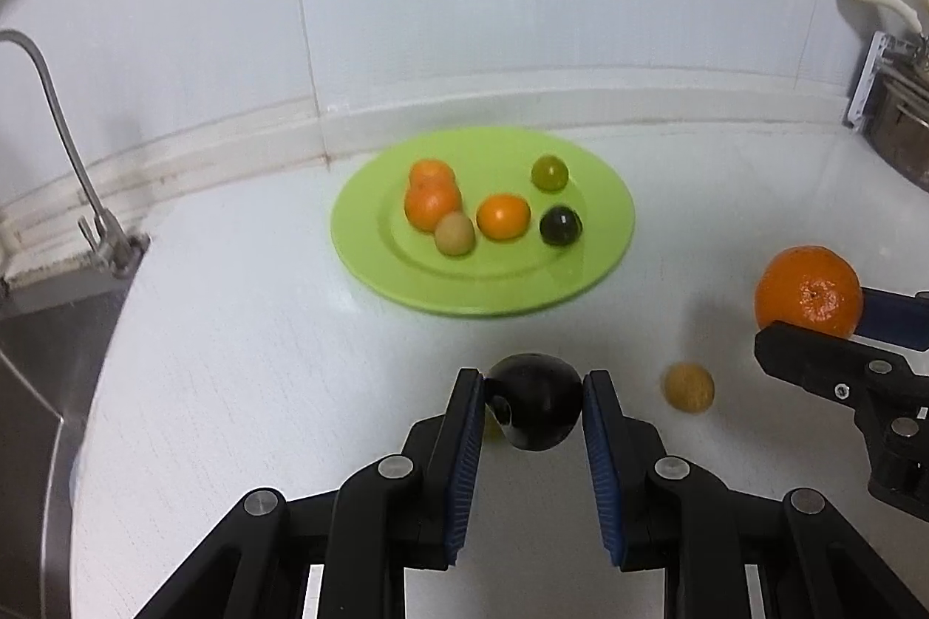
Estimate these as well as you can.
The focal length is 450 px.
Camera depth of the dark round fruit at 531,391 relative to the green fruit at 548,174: closer.
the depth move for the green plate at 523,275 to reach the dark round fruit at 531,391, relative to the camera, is closer
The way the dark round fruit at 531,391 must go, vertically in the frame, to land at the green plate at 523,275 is up.
